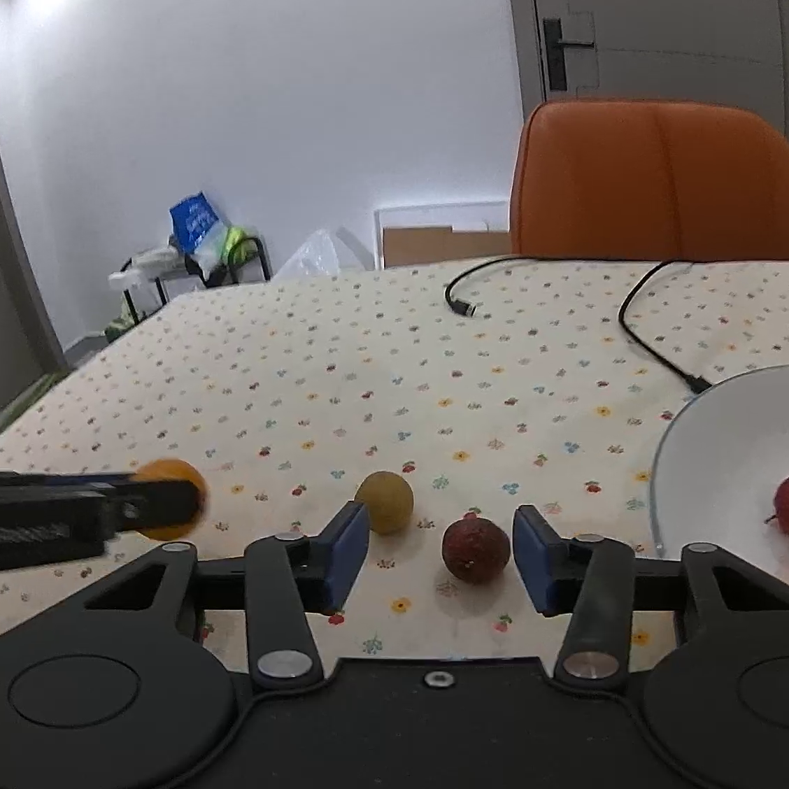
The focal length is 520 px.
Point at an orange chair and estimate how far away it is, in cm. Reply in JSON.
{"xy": [670, 180], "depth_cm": 56.2}
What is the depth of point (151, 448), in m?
0.291
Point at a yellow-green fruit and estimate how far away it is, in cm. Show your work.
Position in the image: (385, 501)
Opposite edges: (370, 473), (404, 531)
Size in pixels = √((404 − 370)² + (531 − 473)²) = 67 px
Actual size ≈ 2.8 cm
Distance from the camera = focal length × actual size ÷ size in pixels = 520 × 2.8 ÷ 67 = 21.7 cm
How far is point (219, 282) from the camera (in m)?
1.799
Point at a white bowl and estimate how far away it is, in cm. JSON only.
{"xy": [740, 417], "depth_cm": 20.5}
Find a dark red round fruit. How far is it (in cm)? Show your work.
Position in the image: (475, 548)
Opposite edges: (443, 535), (506, 565)
Size in pixels = √((506 − 443)² + (565 − 535)²) = 70 px
Actual size ≈ 2.6 cm
Distance from the camera = focal length × actual size ÷ size in pixels = 520 × 2.6 ÷ 70 = 19.3 cm
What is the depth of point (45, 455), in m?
0.298
